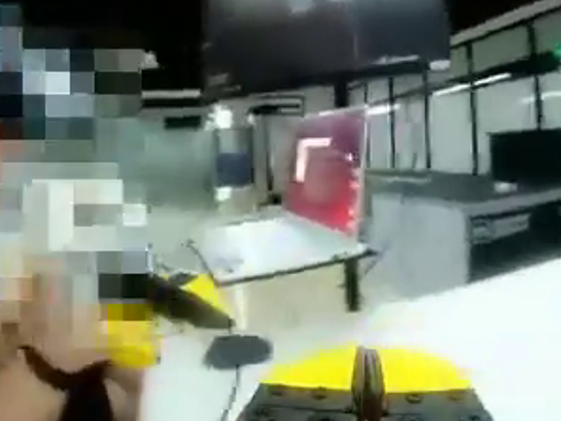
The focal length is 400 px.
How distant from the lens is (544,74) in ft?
9.785

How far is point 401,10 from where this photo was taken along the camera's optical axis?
567mm

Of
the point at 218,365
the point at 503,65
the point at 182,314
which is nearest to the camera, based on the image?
the point at 182,314

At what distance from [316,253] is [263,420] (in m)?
0.600

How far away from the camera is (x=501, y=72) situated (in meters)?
3.535

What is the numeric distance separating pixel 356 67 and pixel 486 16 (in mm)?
3705

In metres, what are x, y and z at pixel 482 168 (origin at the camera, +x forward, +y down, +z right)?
(4.022, -0.431, 2.230)

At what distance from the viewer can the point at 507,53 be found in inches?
134.70

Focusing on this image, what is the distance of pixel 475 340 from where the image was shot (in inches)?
21.10

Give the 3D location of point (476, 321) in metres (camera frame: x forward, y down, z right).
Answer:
(0.599, 0.198, 0.319)

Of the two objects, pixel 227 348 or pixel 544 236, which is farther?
pixel 544 236

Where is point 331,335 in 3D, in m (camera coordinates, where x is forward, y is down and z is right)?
(0.631, 0.205, 0.076)

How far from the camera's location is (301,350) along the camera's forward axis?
589mm

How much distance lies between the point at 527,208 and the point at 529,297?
181.9 centimetres

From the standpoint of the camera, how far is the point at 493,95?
3703 mm

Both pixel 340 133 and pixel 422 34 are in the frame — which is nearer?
pixel 422 34

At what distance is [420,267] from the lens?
2.435m

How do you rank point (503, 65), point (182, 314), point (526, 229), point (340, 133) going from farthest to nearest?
1. point (503, 65)
2. point (526, 229)
3. point (340, 133)
4. point (182, 314)

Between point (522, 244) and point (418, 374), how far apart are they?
251.7 cm

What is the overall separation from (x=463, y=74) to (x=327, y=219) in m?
4.241

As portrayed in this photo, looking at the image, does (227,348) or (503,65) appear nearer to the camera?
(227,348)

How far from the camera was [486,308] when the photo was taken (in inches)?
25.35

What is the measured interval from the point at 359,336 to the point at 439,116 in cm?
465.1
